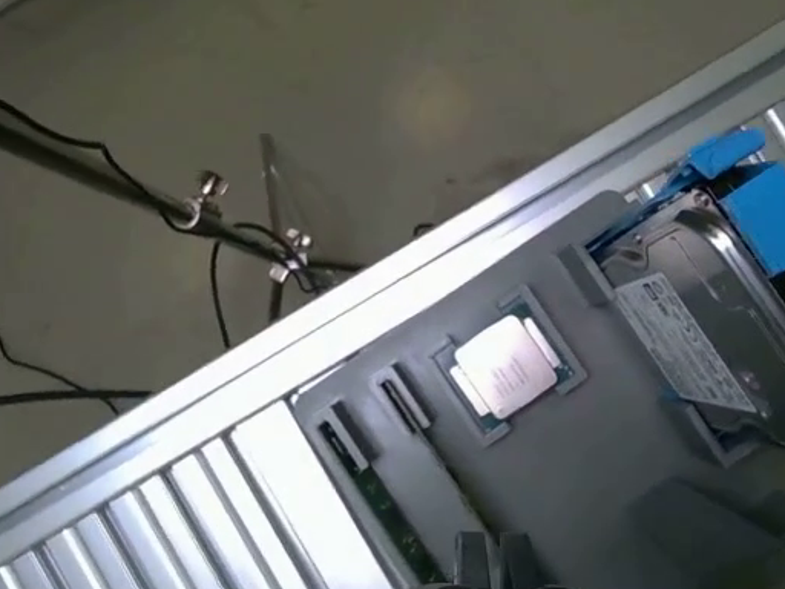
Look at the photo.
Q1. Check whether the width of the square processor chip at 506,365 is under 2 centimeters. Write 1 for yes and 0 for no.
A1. 0

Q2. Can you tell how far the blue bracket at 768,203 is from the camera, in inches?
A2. Roughly 6.4 inches.

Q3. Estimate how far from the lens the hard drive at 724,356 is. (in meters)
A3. Roughly 0.210 meters.

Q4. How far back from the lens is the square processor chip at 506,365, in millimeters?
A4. Roughly 300 millimeters.

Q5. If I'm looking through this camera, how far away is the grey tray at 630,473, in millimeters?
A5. Roughly 309 millimeters.

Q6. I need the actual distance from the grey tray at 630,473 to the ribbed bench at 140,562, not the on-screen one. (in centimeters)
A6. Roughly 26.5 centimeters.

